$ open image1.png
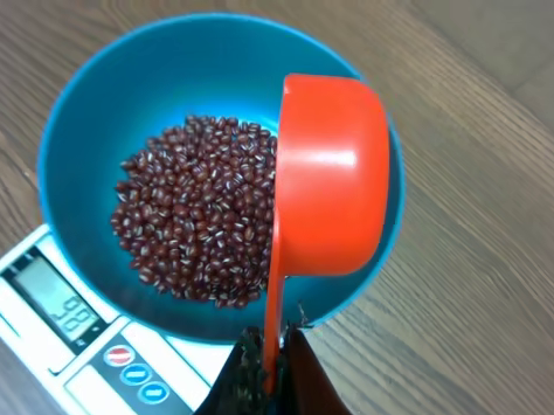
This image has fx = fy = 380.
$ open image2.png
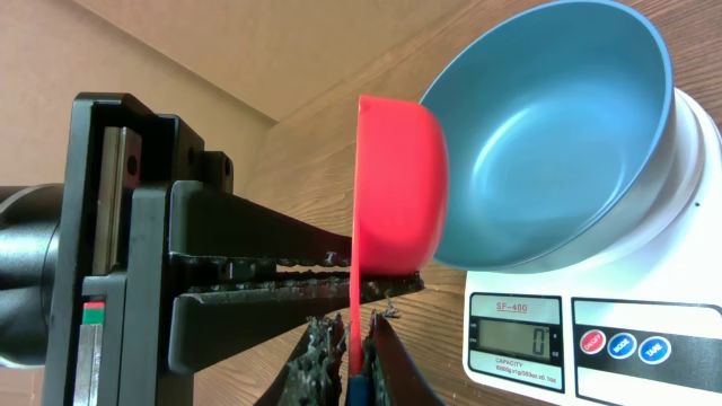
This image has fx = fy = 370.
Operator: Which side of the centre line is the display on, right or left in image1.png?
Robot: left
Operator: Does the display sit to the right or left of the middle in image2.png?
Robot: right
